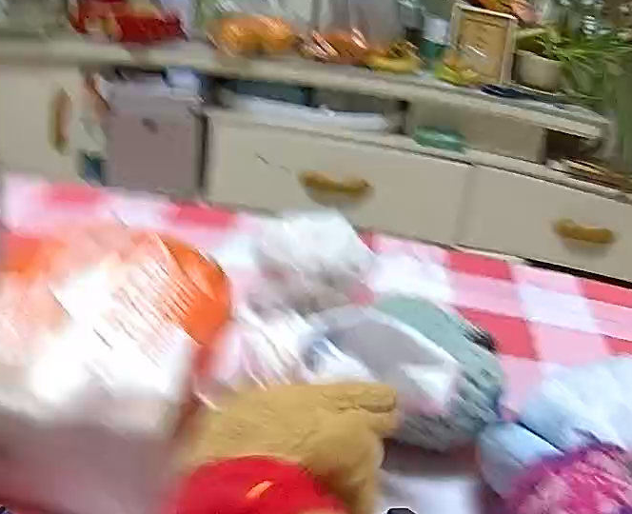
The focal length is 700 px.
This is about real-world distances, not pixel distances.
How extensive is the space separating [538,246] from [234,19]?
36.24 inches

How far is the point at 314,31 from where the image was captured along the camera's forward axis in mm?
1712

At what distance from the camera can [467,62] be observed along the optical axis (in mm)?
1695

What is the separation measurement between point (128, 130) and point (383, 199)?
0.628m

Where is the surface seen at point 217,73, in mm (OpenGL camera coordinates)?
(-227, 446, -1674)

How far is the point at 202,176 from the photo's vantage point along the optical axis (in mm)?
1721

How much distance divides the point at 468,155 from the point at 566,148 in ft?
0.925

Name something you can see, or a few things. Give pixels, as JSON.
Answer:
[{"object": "tissue pack", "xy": [85, 382]}]

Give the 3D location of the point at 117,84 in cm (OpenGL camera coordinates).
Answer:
(-46.8, 42.8, -164.9)

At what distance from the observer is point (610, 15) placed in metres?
1.643

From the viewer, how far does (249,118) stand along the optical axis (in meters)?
1.645

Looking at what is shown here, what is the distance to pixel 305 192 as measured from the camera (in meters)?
1.689

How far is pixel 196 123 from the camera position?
165.3cm

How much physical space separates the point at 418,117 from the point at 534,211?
35.1cm

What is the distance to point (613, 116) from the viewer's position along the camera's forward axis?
1630 mm
